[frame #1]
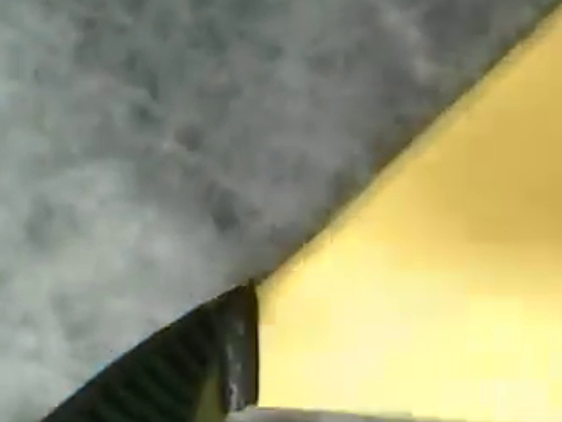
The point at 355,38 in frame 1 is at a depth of 11.0 cm.
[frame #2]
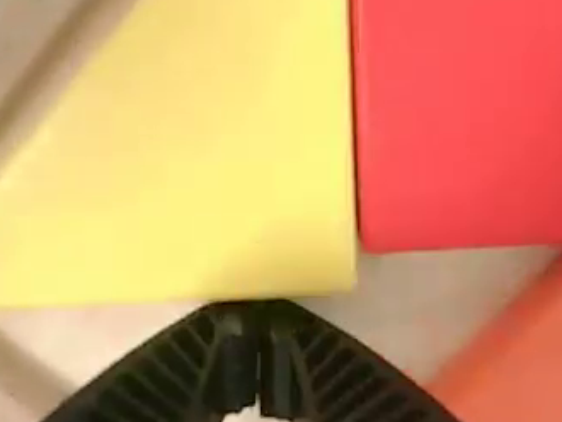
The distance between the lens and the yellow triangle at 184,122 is 10.4 cm.
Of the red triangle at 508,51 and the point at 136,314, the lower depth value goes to the red triangle at 508,51.
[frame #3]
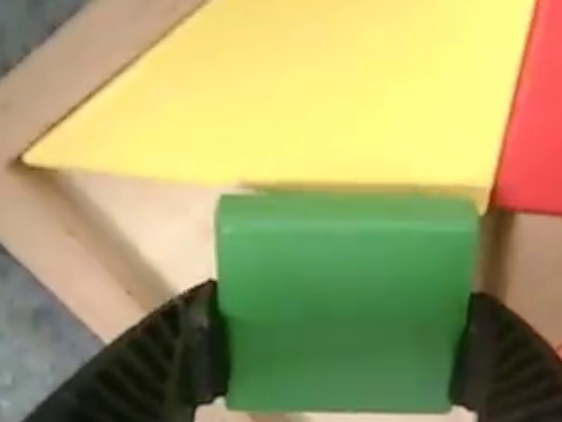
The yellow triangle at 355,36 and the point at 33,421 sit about 6.4 cm from each other.
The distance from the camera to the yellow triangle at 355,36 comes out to 10.4 cm.
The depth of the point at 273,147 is 11.1 cm.
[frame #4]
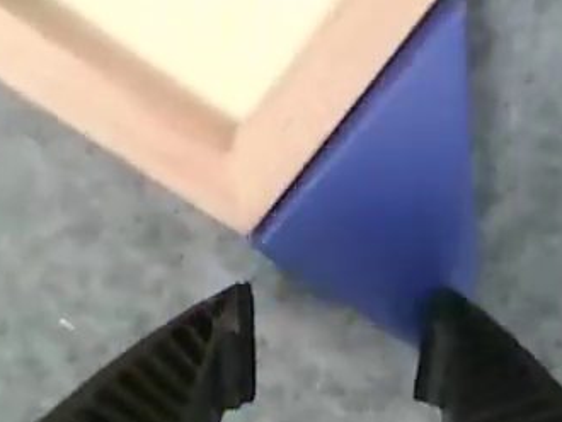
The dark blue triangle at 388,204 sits 11.1 cm from the camera.
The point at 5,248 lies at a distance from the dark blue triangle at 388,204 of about 6.3 cm.
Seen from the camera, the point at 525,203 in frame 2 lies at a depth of 10.5 cm.
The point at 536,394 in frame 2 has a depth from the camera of 11.5 cm.
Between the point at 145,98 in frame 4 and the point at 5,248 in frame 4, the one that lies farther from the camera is the point at 5,248 in frame 4.
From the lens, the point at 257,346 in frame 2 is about 11.3 cm away.
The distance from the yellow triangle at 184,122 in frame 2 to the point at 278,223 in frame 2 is 1.9 cm.
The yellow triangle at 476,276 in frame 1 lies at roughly 11.3 cm from the camera.
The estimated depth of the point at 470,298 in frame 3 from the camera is 11.3 cm.
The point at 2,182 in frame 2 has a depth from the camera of 10.8 cm.
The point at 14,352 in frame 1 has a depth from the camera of 14.3 cm.
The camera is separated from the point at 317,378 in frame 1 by 12.5 cm.
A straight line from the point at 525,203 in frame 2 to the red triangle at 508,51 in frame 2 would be 2.1 cm long.
